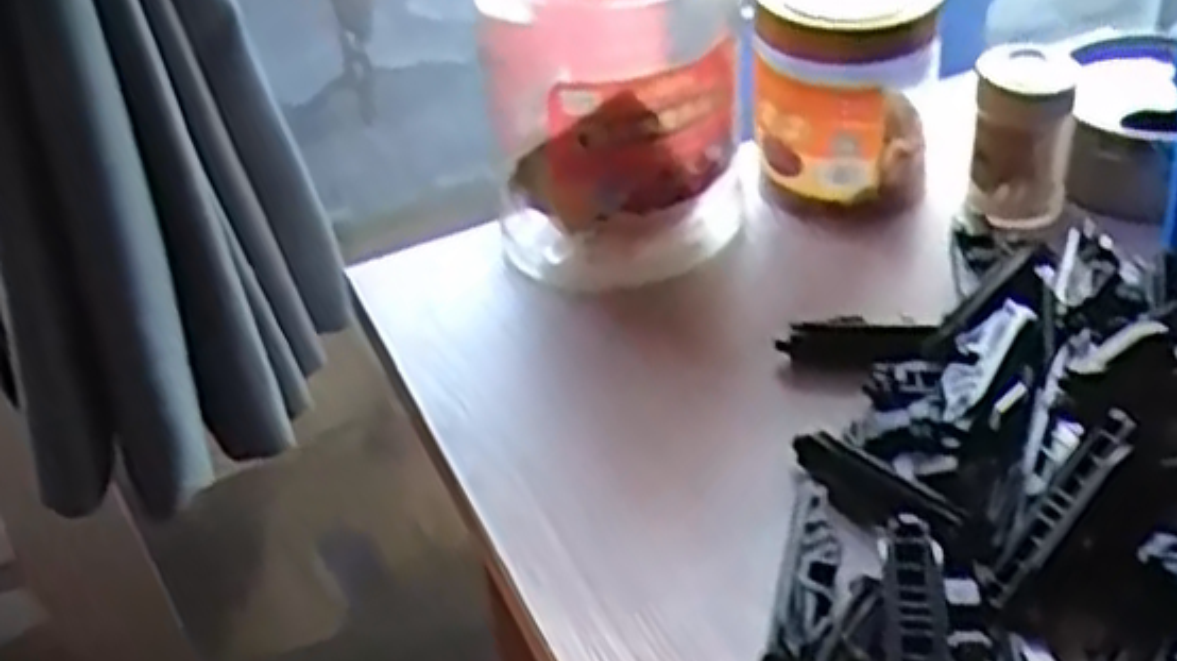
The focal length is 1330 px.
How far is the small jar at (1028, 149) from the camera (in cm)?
62.5
